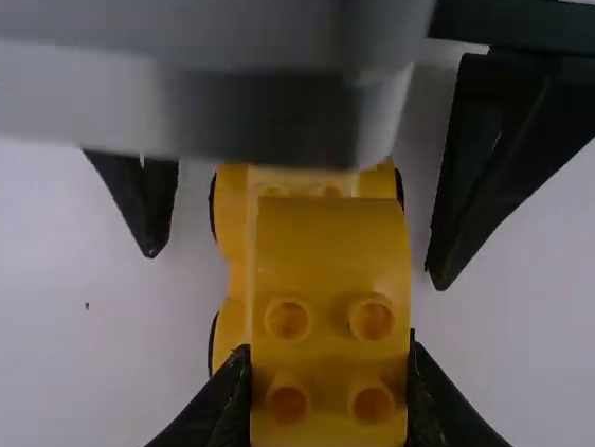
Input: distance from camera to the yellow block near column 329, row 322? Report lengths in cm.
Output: Approximately 8.0 cm.
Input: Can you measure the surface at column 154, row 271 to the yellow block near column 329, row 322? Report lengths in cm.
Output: Approximately 9.8 cm.
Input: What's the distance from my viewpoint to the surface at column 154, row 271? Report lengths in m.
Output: Approximately 0.157 m.
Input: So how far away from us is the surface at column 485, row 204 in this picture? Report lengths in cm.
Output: Approximately 10.7 cm.
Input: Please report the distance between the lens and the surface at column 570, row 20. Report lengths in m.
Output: Approximately 0.074 m.
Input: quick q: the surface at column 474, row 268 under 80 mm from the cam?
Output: No.
